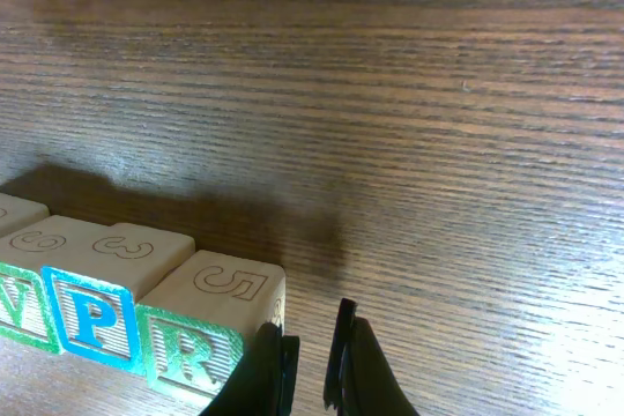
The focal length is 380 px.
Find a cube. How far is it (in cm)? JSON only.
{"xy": [6, 264], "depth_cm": 10.5}
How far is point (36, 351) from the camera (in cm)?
17.6
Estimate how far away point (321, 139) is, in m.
0.095
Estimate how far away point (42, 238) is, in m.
0.117
